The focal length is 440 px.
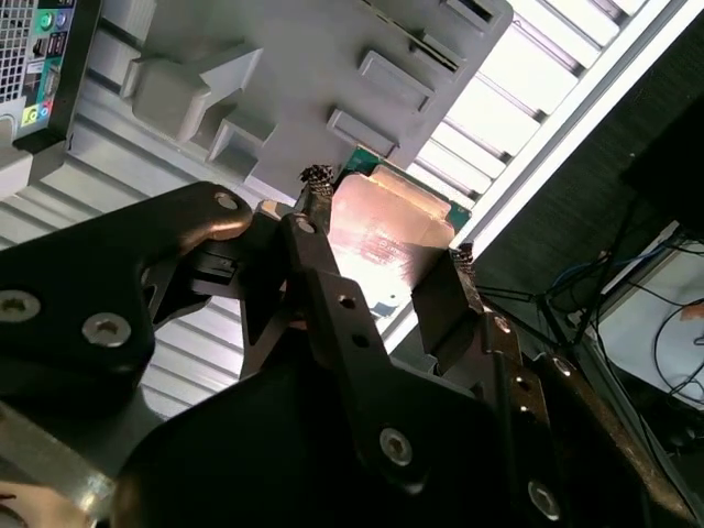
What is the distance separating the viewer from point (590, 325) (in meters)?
1.193

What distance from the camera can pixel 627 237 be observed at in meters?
1.242

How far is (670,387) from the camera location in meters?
1.443

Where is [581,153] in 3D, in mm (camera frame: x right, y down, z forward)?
(635, -298, 1189)

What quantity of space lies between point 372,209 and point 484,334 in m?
0.052

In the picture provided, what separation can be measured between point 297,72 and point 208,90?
0.134 meters

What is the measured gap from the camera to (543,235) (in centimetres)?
133.0

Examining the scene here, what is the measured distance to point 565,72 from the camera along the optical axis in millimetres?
322

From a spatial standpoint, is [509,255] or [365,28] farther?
[509,255]

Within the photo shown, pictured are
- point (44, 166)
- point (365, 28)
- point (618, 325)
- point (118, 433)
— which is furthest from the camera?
point (618, 325)

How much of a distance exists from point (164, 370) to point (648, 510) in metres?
0.511

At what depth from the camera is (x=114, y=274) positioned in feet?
0.237

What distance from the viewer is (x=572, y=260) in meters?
1.365

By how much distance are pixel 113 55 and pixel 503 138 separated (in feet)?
1.017

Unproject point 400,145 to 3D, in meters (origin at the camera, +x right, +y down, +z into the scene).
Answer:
(0.041, -0.093, 0.349)

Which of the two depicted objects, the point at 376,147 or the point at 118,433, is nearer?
the point at 118,433

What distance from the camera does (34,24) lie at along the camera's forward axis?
27.2cm

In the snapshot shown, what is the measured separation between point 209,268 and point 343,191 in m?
0.051

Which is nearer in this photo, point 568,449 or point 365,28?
point 568,449

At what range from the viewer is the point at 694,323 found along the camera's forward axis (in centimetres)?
129.1

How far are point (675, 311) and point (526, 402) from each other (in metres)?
1.511

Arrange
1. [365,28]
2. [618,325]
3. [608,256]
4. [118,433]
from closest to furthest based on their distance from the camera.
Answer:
[118,433] < [365,28] < [608,256] < [618,325]

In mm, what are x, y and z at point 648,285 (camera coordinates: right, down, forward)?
(851, 67, 1232)
